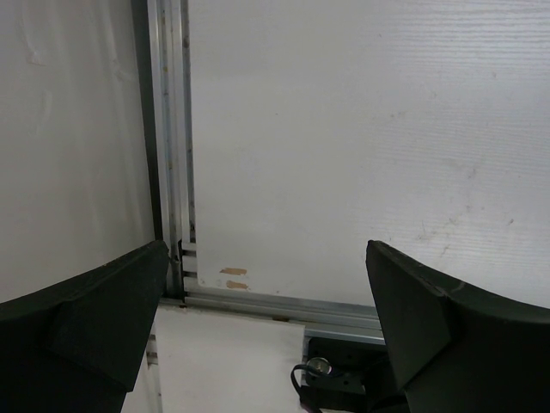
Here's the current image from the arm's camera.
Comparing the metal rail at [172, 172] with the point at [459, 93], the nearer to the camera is the point at [459, 93].
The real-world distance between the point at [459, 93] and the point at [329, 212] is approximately 6.4 inches.
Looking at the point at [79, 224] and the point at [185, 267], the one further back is the point at [185, 267].
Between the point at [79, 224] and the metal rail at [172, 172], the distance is 4.4 inches.
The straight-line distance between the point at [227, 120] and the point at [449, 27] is 8.5 inches.
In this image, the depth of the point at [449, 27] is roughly 11.2 inches.
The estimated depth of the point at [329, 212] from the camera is 13.9 inches.
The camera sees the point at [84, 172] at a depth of 12.5 inches.
